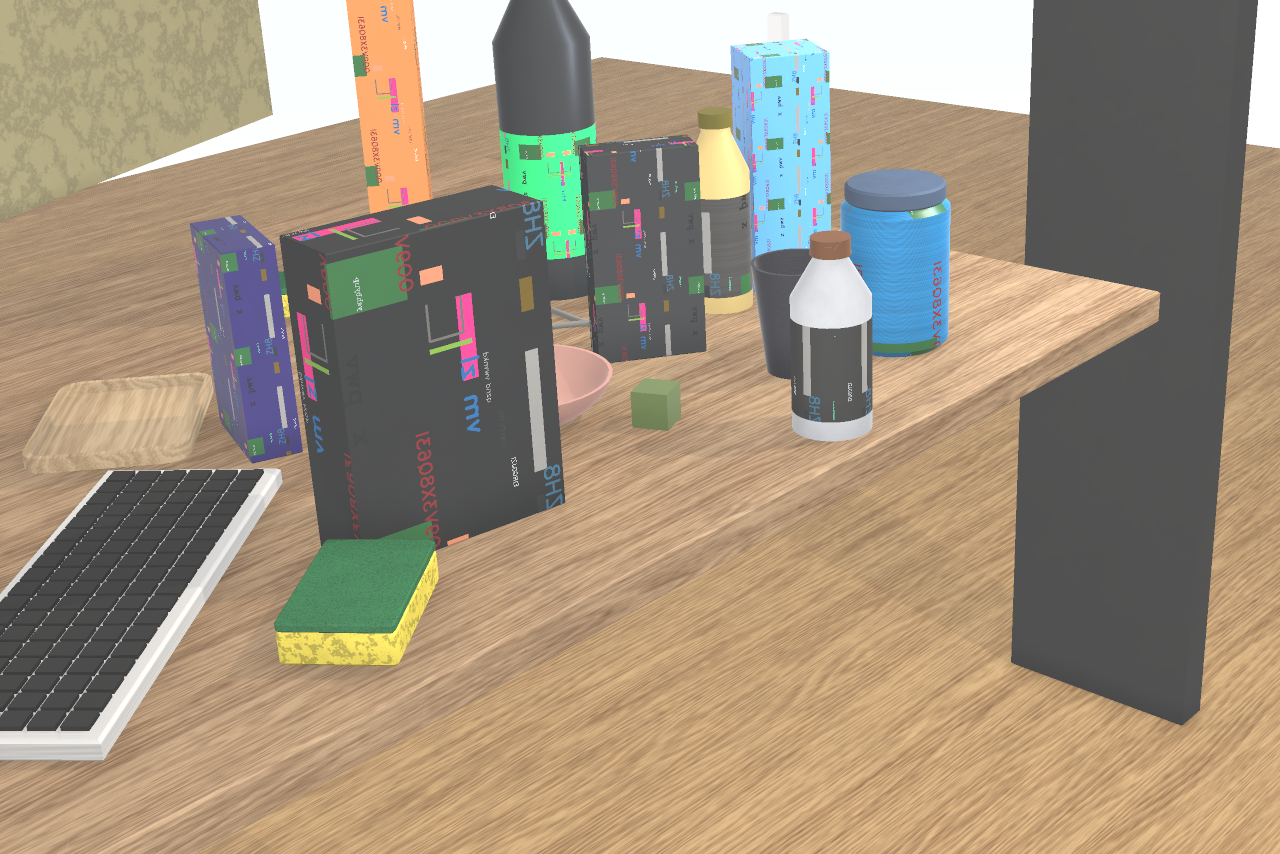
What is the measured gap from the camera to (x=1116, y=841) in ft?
7.799

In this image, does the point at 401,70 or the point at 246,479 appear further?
the point at 401,70

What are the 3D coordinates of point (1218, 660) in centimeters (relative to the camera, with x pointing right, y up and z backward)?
(91.1, -36.8, -279.1)

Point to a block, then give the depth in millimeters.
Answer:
[655,404], 1334 millimeters

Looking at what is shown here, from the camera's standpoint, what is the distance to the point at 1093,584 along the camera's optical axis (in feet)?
8.698

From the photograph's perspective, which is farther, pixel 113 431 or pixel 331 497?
pixel 113 431

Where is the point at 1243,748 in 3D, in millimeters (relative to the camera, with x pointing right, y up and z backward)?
(873, -465, -2564)

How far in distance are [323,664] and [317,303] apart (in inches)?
8.67

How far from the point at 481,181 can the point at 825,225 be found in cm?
57.4

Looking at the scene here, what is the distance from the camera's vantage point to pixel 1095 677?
2.704 m

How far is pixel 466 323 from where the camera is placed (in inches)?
44.71

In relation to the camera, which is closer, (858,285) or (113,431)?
(858,285)

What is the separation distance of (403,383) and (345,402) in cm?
4.2

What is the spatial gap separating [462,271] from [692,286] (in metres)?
0.380

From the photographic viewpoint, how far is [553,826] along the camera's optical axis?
247.4 centimetres

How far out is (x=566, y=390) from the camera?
55.36 inches

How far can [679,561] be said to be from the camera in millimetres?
1162

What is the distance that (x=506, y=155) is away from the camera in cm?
160.7
